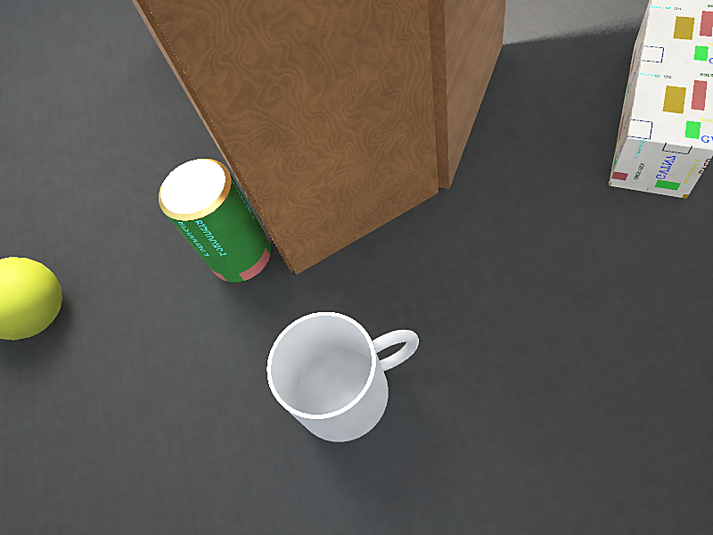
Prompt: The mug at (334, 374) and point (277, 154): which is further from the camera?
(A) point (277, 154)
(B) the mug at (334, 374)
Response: B

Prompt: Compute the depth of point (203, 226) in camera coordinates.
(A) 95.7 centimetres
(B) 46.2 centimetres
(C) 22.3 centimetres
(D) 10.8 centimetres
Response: B

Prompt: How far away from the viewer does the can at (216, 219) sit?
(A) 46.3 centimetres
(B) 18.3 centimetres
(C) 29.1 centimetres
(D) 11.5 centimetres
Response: A

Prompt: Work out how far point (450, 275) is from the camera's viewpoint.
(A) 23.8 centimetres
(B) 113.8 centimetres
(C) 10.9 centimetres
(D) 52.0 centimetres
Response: D

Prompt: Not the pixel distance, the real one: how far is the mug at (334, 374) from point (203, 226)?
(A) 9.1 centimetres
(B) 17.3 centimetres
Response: B

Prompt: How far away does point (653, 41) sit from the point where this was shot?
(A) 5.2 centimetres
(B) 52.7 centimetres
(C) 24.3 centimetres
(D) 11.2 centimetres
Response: B

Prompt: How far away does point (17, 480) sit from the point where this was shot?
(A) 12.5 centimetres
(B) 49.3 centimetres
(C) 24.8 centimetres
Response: B

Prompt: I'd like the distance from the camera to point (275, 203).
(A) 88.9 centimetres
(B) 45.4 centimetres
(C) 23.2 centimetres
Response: B

